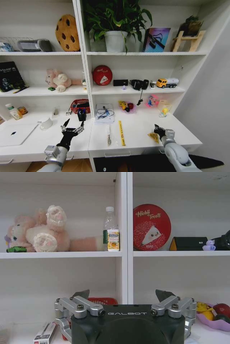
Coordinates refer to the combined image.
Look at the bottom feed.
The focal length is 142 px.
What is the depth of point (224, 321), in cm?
59.3
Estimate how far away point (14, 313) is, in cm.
67.7
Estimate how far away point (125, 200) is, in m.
0.466
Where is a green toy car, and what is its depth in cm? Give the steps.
Pixel: (16, 248)
Opposite edges: (6, 249), (26, 249)
Size in the image = 26 − 6 = 20 px
Physical size ≈ 7.6 cm
Depth = focal length × physical size ÷ size in the image = 142 × 7.6 ÷ 20 = 54.0 cm
